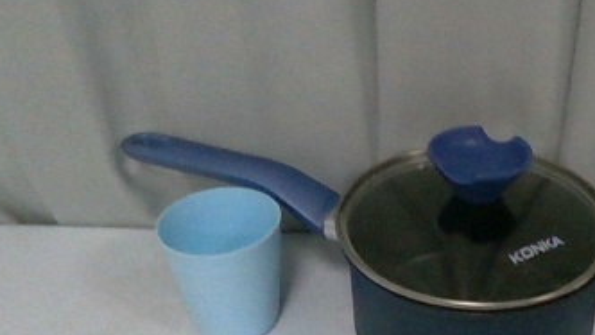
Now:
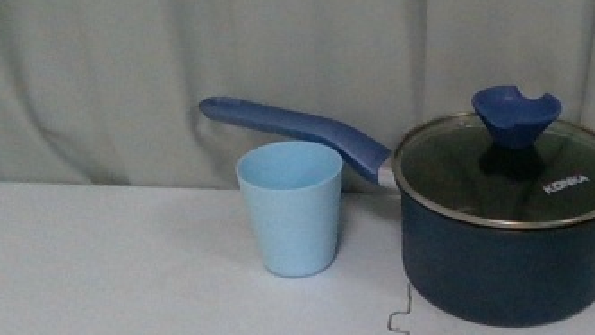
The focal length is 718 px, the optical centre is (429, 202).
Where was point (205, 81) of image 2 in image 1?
[127, 113]
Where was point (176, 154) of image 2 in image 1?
[102, 195]
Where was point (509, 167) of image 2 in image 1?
[473, 224]
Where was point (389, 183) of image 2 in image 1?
[336, 240]
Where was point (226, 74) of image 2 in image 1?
[151, 108]
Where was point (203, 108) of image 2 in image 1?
[126, 148]
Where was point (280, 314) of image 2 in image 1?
out of view
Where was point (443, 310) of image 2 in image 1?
out of view
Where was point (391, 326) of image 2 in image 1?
out of view
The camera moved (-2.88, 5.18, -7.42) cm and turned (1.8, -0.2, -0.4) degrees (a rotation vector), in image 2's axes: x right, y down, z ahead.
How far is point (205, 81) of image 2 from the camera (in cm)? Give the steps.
Match in image 1: (127, 113)
Lens distortion: small
Without the rotation = (127, 113) rotated by (-1.8, 0.2, 0.4) degrees = (132, 134)
Disparity in x = 132 - 205 = -73 px
Pixels from centre = 132 - 429 = -297 px
Depth = (focal length * move right - pixels from centre * move ahead) / disparity = (718 * (-2.88) - (-297) * (-7.42)) / (-73) = (-2067.84 - 2203.74) / (-73) = -4271.58 / (-73) = 58.5 cm
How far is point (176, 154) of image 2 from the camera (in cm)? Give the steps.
Match in image 1: (102, 195)
Lens distortion: small
Without the rotation = (102, 195) rotated by (-1.8, 0.2, 0.4) degrees = (105, 215)
Disparity in x = 105 - 176 = -71 px
Pixels from centre = 105 - 429 = -324 px
Depth = (focal length * move right - pixels from centre * move ahead) / disparity = (718 * (-2.88) - (-324) * (-7.42)) / (-71) = (-2067.84 - 2404.08) / (-71) = -4471.92 / (-71) = 63.0 cm
